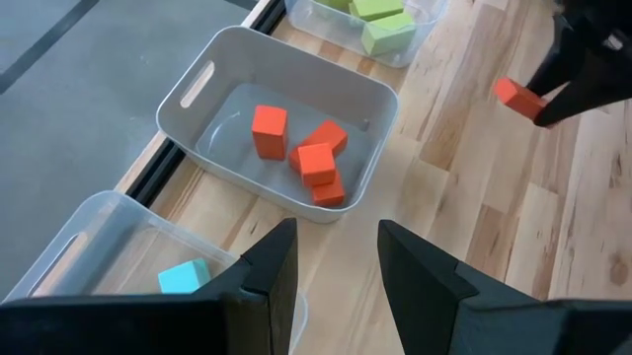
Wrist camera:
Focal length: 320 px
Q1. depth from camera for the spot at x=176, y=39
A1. 149.1 cm

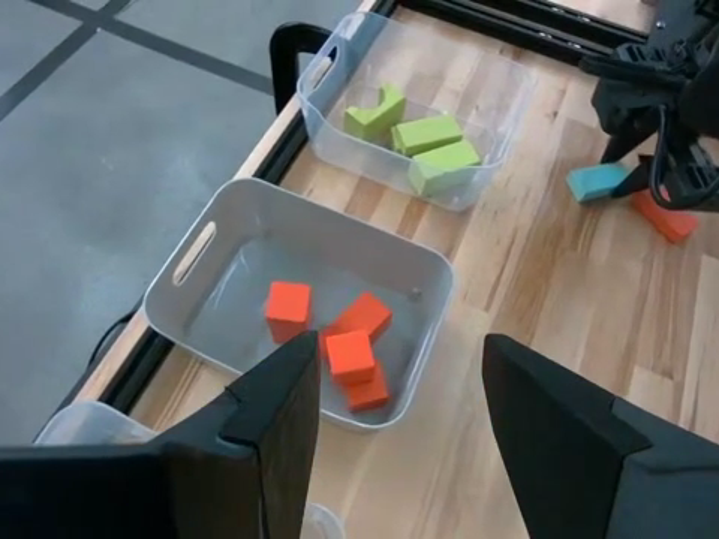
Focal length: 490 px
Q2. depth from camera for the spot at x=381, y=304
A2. 39.1 cm

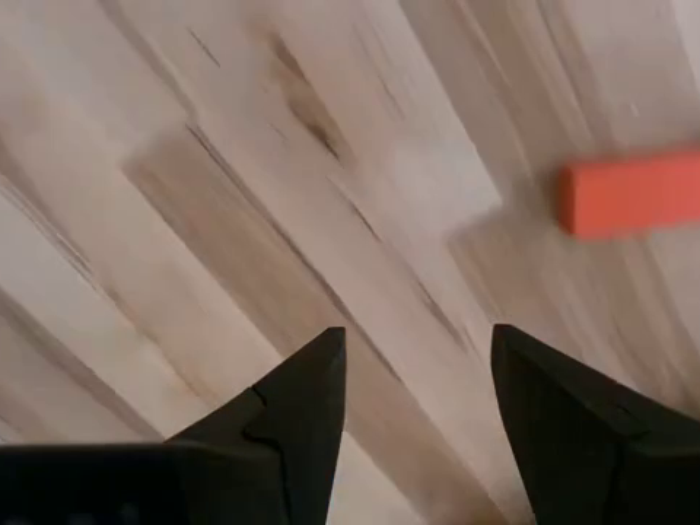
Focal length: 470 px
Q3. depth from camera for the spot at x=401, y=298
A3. 22.7 cm

